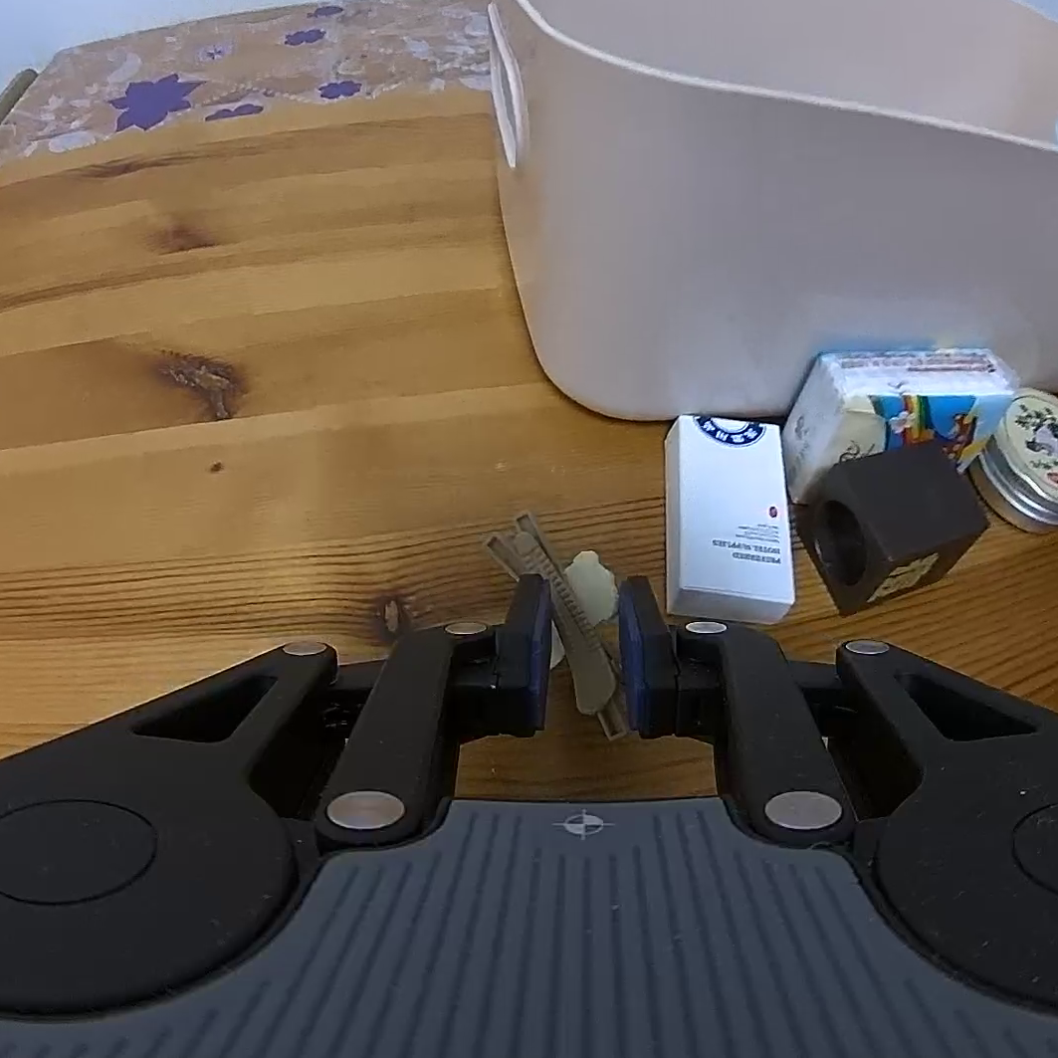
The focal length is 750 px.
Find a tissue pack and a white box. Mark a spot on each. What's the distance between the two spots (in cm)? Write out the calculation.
Tissue pack: pixel (897, 403), depth ~ 19.1 cm
White box: pixel (728, 523), depth ~ 19.6 cm
Gap across the image ~ 5.7 cm
Depth gap = 19.6 - 19.1 = 0.5 cm
Distance = sqrt(gap across the image**2 + depth gap**2) = sqrt(5.7**2 + 0.5**2) = 5.7 cm
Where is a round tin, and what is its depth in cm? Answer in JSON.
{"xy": [1046, 463], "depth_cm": 21.7}
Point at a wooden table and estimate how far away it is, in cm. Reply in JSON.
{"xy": [140, 383], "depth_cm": 22.3}
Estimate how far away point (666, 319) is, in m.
0.19
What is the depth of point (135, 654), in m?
0.16
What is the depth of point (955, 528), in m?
0.18
